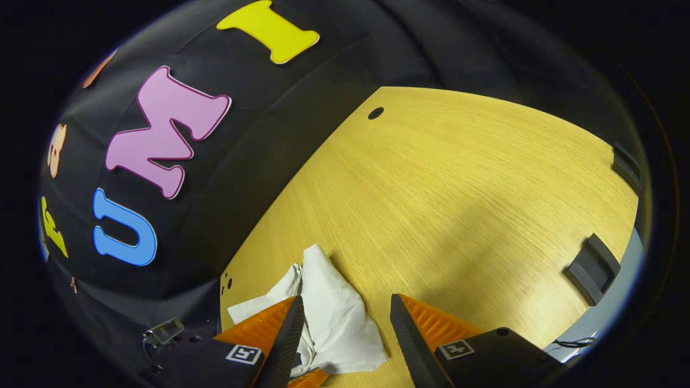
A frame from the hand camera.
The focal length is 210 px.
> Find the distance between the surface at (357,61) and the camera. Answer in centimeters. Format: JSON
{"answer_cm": 53.8}
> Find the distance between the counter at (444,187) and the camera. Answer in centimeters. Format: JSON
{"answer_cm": 28.1}
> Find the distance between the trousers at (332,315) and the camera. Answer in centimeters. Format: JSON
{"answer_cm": 24.8}
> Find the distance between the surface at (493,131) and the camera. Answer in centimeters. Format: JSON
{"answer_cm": 26.1}
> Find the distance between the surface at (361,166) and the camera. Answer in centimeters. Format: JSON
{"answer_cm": 46.2}
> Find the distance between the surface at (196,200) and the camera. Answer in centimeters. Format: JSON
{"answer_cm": 54.5}
